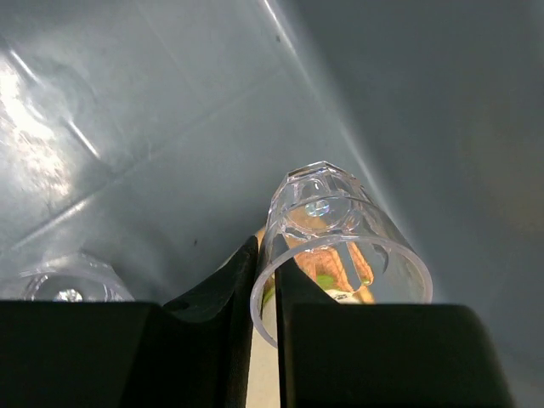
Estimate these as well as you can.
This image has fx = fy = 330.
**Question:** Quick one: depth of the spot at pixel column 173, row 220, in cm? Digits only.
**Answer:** 20.6

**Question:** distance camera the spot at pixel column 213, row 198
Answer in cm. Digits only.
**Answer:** 21.7

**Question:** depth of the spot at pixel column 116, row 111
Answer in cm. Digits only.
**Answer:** 18.8

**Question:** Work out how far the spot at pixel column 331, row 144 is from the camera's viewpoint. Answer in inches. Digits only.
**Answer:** 10.1

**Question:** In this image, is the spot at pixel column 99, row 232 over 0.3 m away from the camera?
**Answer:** No.

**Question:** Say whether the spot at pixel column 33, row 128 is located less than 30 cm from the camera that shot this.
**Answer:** Yes.

